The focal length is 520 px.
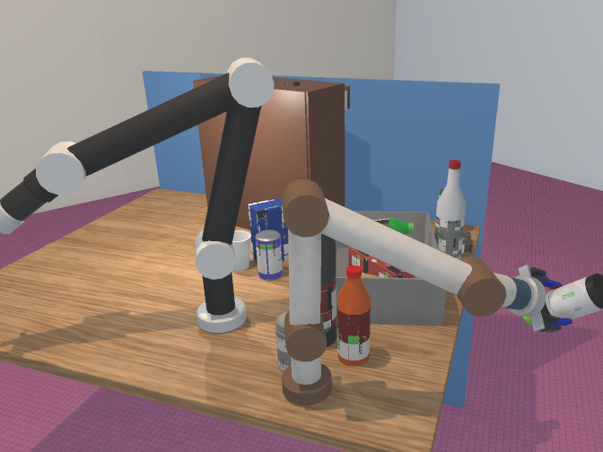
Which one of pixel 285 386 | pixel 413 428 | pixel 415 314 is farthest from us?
pixel 415 314

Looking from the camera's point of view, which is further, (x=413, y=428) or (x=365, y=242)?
(x=413, y=428)

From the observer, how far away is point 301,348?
0.928 meters

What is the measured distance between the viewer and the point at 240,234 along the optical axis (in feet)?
4.896

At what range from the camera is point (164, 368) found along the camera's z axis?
109.7 cm

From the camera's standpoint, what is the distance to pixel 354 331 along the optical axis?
103.5 cm

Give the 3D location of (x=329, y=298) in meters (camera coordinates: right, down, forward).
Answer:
(0.059, 0.150, 1.091)

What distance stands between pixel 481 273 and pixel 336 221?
249 millimetres

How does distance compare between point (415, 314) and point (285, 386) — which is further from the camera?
point (415, 314)

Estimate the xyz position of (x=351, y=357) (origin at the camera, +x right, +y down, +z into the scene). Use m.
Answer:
(0.101, 0.267, 1.062)

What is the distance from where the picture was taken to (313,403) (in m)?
0.969

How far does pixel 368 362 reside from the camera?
1.078 meters

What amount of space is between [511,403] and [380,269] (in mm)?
1136

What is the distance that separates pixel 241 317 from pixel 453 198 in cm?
61.5

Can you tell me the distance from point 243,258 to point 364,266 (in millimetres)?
336

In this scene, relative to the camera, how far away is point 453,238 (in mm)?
1378

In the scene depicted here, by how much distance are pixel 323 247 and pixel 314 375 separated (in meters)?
0.245

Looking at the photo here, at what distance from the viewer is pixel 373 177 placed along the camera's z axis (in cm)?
180.4

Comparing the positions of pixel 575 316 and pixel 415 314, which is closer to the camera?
pixel 575 316

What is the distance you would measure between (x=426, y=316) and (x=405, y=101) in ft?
2.543

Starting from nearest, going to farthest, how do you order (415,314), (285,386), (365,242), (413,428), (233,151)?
(365,242) → (413,428) → (285,386) → (233,151) → (415,314)

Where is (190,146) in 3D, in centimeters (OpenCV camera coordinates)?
(-42.4, -30.5, 204.5)

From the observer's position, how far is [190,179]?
2.106 meters
